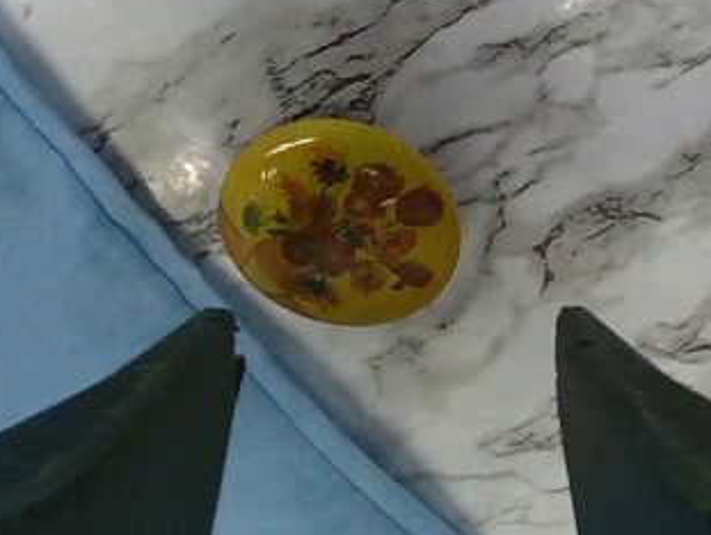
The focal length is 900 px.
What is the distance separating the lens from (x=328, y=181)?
154 millimetres

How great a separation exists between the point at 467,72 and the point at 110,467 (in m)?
0.089

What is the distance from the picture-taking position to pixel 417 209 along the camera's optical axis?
15.6cm

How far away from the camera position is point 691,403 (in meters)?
0.098

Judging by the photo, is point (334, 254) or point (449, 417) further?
point (449, 417)

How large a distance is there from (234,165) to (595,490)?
8.1 centimetres

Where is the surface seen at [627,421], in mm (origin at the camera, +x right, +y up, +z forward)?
(29, -16, 95)

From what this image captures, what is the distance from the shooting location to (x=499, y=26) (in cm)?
14.6

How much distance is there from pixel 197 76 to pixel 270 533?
0.102 m

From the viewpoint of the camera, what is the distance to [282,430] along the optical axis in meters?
0.187

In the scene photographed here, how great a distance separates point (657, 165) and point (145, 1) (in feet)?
0.306

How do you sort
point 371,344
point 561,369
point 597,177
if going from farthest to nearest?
point 371,344 → point 597,177 → point 561,369

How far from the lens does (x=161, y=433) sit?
111 mm

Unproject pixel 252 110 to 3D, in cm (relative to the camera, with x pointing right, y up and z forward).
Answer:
(-1.8, 2.7, 15.6)

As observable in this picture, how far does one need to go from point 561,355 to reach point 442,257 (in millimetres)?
31

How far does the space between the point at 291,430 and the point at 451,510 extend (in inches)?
1.80

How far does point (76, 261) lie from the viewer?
16.9 centimetres

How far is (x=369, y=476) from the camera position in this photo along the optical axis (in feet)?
0.632

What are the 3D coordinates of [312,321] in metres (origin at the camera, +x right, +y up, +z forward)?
(-0.008, -0.010, 0.180)

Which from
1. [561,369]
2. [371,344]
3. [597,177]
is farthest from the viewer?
[371,344]

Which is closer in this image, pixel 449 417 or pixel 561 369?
pixel 561 369

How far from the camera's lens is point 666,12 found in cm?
14.4

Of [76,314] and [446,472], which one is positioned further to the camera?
[446,472]
